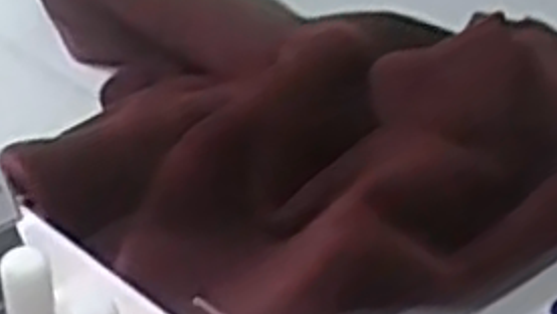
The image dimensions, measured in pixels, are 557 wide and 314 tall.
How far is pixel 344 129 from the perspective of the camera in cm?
58.3

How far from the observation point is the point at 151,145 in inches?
22.35

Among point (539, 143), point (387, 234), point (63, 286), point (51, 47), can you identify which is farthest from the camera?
point (51, 47)

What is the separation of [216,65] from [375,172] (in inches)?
4.48

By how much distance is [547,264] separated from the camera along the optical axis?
567 mm

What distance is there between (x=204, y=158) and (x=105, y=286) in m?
0.131

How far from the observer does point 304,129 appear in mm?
583

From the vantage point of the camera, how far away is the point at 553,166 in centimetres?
59.7

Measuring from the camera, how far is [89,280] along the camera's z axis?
45.6 cm

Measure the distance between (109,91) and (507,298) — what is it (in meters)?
0.236

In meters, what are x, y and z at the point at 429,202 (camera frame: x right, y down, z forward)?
(0.063, 0.019, 0.546)

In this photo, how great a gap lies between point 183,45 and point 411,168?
150 mm

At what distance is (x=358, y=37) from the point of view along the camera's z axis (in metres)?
0.603

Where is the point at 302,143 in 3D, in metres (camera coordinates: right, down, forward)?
(0.011, -0.006, 0.580)

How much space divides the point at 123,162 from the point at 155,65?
0.102m

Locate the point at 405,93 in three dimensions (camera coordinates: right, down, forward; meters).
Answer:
(0.057, -0.029, 0.590)

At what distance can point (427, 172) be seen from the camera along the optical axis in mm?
545

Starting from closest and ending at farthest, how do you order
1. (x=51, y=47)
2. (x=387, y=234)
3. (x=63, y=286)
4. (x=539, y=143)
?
(x=63, y=286), (x=387, y=234), (x=539, y=143), (x=51, y=47)

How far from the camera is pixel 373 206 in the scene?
0.529 metres

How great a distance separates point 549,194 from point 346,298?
0.383 ft

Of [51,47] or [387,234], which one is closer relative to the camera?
[387,234]

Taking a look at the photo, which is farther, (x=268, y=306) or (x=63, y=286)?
(x=268, y=306)
